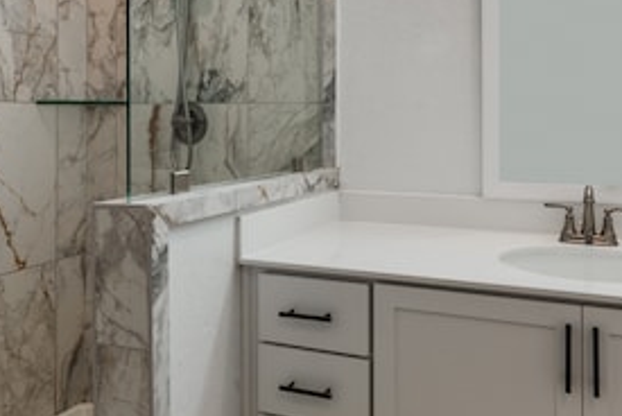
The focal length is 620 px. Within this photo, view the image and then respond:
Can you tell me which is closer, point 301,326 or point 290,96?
point 301,326

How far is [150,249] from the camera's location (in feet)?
4.34

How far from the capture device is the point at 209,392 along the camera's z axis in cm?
153

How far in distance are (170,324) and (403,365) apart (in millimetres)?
512

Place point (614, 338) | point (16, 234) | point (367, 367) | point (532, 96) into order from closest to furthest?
point (614, 338), point (367, 367), point (532, 96), point (16, 234)

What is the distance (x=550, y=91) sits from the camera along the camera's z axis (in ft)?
5.71

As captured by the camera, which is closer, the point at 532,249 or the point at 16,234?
the point at 532,249

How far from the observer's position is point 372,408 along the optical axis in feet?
4.85

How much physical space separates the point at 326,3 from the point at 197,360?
3.97 ft

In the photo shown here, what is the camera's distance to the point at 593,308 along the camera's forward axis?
1.23 metres

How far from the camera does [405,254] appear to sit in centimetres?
159

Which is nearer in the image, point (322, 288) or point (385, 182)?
point (322, 288)

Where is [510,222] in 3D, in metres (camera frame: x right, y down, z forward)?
(0.61, 0.04, 1.84)

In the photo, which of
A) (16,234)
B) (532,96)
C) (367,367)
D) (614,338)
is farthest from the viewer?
(16,234)

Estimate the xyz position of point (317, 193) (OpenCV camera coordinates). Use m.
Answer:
(0.03, -0.06, 1.98)

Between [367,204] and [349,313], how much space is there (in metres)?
0.63

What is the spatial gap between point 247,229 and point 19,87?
1.19 meters

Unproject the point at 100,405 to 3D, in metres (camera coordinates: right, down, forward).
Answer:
(-0.43, 0.40, 1.43)

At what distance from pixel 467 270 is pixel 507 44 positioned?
2.50ft

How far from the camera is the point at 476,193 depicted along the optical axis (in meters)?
1.89

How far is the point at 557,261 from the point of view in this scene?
5.54 feet

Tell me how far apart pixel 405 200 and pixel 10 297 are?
1.39 meters

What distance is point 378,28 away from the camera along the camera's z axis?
1.98 metres
